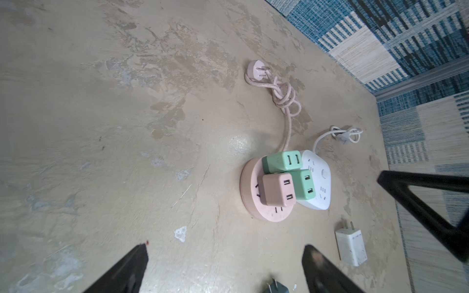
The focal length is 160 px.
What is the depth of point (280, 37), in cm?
43.3
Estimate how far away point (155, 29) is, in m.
0.260
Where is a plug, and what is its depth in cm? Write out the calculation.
Position in the image: (284, 161)
Edge pixels: (262, 165), (301, 158)
Apparent size = √((301 − 262)² + (165 − 158)²) = 40 px
True size ≈ 5.8 cm
Depth = focal length × true size / apparent size = 160 × 5.8 / 40 = 23.2 cm
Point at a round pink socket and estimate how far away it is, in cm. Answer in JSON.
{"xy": [274, 214], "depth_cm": 25.7}
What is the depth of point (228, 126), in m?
0.286
